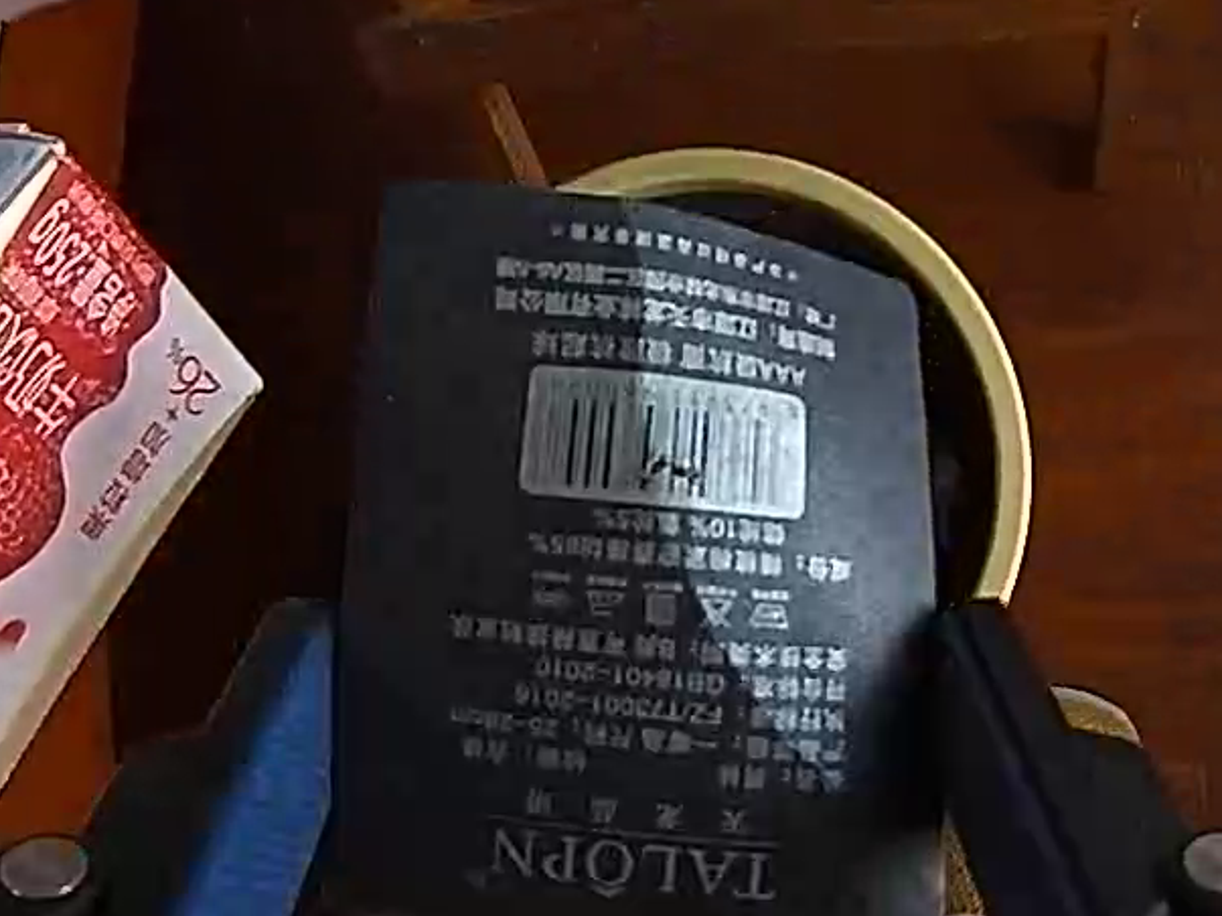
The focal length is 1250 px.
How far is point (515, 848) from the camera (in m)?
0.098
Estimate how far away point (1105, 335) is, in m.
0.647
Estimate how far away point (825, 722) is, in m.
0.104
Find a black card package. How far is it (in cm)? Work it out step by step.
Pixel: (635, 600)
Endpoints: (348, 556), (933, 586)
Span in pixels = sqrt((933 - 348)^2 + (586 - 556)^2) = 586 px
Physical span ≈ 5.3 cm
Depth = focal length * physical span / span in pixels = 1250 * 5.3 / 586 = 11.3 cm
